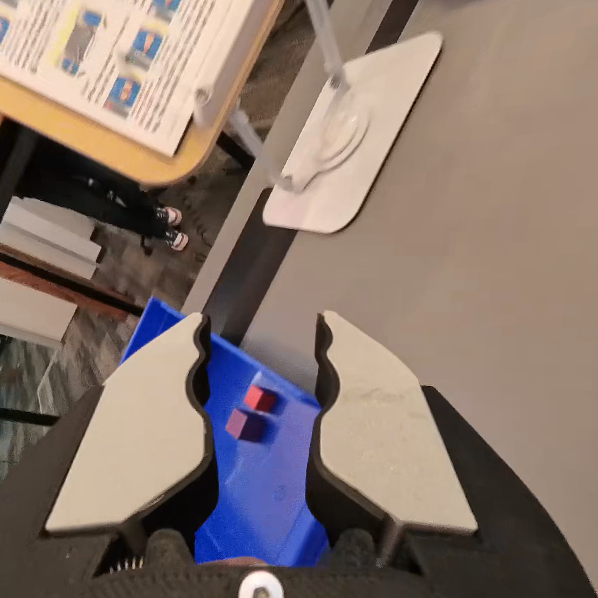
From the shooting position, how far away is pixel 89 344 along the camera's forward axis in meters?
2.984

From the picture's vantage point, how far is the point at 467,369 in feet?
0.855

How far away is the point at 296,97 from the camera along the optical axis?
0.580 metres

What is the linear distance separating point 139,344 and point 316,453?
1.288ft

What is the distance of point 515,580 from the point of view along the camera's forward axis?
52 mm

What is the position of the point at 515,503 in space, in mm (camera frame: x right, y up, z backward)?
(39, -38, -64)

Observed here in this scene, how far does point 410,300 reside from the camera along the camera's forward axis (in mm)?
313

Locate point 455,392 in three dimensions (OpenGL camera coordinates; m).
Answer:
(0.108, -0.069, -0.259)

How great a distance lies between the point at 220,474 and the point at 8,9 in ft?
1.564

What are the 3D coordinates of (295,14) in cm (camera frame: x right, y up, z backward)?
(-4.8, 177.3, -257.8)

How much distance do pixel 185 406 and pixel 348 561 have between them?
0.047 metres

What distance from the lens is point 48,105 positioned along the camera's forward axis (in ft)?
1.050

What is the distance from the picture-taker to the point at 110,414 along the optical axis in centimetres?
7.6

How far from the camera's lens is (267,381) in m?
0.378

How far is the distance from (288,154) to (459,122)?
239 millimetres

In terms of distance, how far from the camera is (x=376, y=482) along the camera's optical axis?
65mm
